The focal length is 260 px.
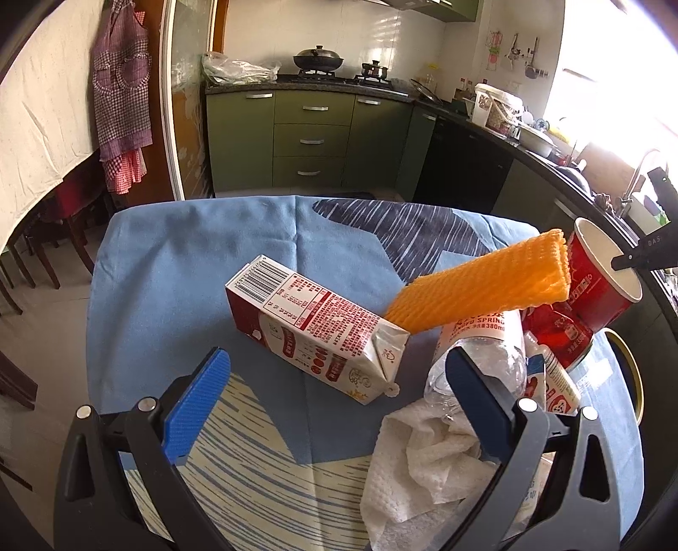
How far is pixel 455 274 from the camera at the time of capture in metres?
0.159

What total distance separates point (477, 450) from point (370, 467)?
0.073 m

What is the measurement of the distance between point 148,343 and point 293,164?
158.0 cm

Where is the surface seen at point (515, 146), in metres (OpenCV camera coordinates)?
(0.738, -0.541, 0.782)

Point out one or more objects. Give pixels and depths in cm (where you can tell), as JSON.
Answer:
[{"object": "crushed red can", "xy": [559, 334]}, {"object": "blue-clothed table", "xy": [177, 254], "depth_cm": 23.2}, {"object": "clear plastic bottle", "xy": [478, 360]}, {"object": "orange foam net", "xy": [483, 286]}, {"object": "milk carton", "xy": [313, 326], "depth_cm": 14.1}, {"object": "dark counter", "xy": [527, 157], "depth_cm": 71.1}]

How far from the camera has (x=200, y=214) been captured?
25.5 centimetres

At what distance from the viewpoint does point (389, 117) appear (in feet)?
4.624

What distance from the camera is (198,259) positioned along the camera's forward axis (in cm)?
23.1

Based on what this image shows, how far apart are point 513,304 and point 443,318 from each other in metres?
0.047

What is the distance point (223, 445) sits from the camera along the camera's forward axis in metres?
0.129

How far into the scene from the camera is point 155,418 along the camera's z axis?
5.7 cm

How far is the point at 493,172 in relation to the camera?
90.6 centimetres

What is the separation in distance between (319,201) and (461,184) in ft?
3.703

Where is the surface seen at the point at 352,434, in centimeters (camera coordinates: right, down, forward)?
(1.0, 10.2, 14.7)

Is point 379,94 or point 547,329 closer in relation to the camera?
point 547,329

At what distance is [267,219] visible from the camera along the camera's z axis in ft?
0.862

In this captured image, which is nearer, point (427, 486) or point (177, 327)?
point (427, 486)

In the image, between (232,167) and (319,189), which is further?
(319,189)
